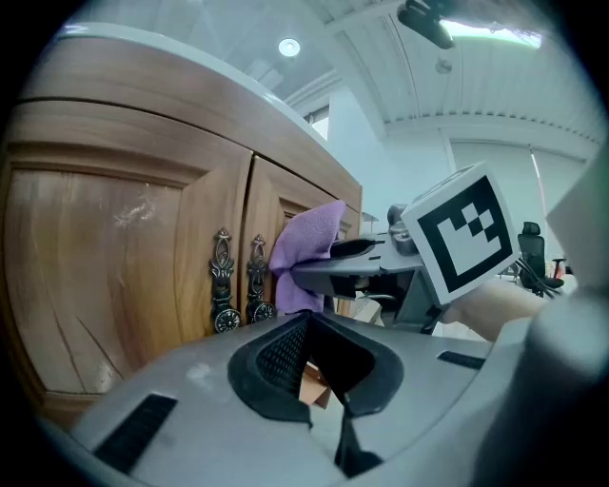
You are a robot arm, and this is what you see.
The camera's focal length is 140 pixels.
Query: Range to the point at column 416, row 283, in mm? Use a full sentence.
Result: Along the camera's viewing axis, the point at column 416, row 283 is 74 millimeters out.
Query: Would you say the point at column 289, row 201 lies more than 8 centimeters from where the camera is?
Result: yes
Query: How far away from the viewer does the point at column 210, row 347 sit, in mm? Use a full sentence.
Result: From where the picture was taken, the point at column 210, row 347 is about 52 millimeters away.
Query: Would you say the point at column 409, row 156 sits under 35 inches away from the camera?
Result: no
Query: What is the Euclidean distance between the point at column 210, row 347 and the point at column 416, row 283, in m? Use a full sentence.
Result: The distance of the point at column 210, row 347 from the point at column 416, row 283 is about 0.118 meters.
